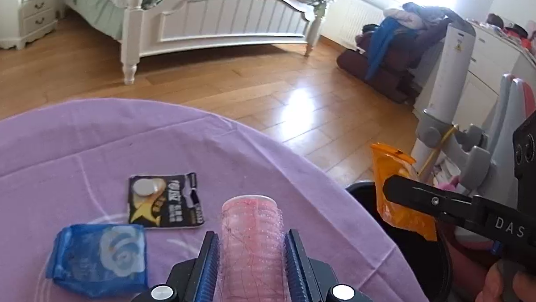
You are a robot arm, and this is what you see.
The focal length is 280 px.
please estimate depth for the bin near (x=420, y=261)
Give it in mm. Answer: 474 millimeters from the camera.
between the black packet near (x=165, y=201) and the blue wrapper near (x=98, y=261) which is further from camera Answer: The more distant is the black packet.
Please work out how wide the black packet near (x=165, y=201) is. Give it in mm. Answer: Just about 63 millimeters.
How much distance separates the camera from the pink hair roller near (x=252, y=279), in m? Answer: I'd estimate 0.101 meters.
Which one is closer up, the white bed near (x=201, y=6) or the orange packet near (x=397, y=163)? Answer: It looks like the orange packet is nearer.
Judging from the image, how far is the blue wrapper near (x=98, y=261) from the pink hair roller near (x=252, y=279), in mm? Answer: Somewhere around 122 millimeters.
